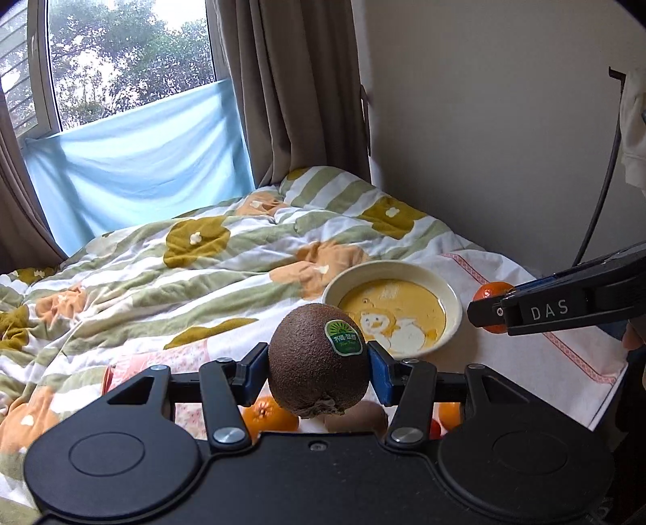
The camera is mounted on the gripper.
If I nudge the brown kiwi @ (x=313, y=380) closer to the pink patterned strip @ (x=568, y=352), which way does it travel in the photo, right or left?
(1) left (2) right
2

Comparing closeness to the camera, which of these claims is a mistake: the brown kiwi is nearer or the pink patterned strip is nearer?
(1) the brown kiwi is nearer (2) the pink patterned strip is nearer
2

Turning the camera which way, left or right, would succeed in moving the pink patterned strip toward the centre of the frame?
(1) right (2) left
1

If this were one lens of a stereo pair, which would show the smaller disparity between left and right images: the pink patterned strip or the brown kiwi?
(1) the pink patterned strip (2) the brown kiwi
1

